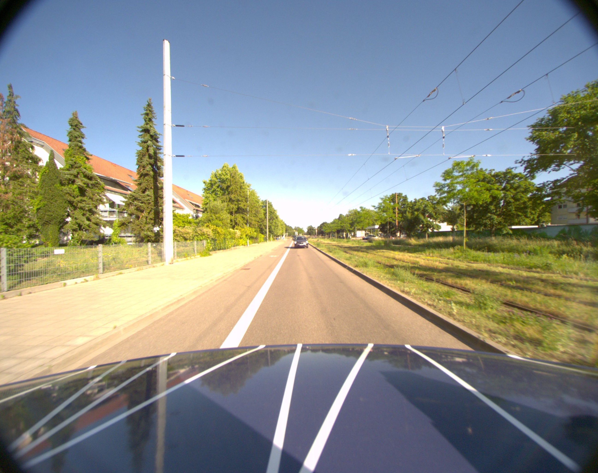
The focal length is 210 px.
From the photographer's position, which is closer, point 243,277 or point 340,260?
point 243,277

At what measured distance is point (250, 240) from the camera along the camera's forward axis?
32068mm

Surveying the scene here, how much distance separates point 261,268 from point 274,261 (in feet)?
10.4

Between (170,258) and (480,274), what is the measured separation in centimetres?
1449

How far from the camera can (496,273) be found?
8.45m

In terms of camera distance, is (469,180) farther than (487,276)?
Yes

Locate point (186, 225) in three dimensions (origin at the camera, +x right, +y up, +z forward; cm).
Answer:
(-1809, 212, 3355)

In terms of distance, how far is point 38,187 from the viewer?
572 inches

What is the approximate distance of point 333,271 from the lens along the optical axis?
32.1ft

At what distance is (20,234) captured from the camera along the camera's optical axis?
45.0ft

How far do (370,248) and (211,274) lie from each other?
1870cm

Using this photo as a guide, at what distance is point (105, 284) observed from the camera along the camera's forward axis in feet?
23.6

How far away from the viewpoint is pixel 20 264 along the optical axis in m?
5.81

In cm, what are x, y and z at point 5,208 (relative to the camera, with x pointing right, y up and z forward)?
(-1954, 200, 1392)

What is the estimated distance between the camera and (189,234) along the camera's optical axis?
56.9 feet

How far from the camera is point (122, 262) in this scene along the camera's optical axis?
866 cm

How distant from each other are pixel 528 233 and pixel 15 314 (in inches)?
1635

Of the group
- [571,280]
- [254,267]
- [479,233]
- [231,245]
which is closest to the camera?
[571,280]

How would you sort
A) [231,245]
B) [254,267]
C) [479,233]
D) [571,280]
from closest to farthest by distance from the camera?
[571,280] → [254,267] → [231,245] → [479,233]

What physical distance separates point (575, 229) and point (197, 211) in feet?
175

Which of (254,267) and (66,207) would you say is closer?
(254,267)

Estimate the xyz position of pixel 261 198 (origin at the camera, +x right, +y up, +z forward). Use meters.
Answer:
(-8.68, 9.17, 47.39)

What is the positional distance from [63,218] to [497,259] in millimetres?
26430
